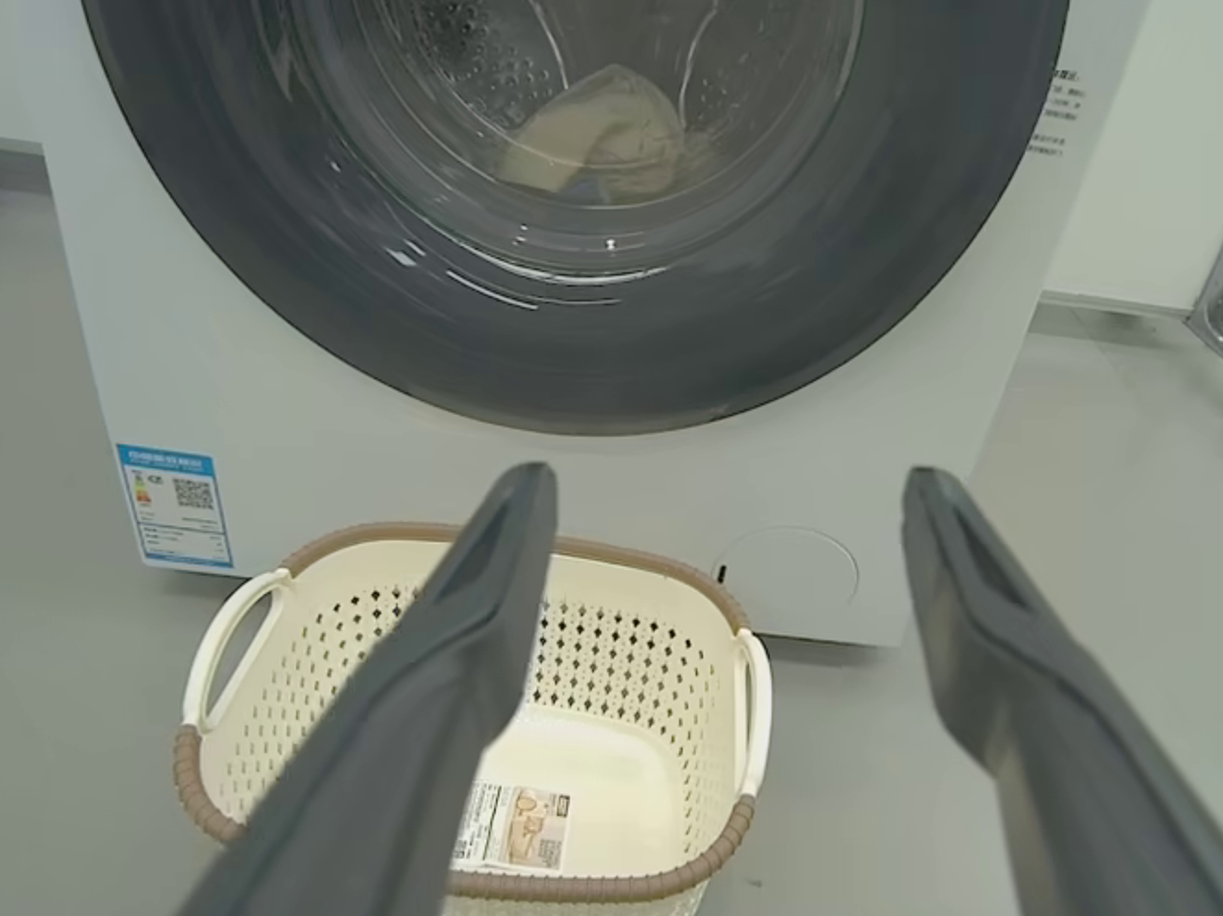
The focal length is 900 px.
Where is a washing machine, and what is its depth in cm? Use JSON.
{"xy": [580, 26], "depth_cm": 56.0}
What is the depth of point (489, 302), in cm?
54.1
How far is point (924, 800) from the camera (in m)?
0.663
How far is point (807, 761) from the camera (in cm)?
67.9
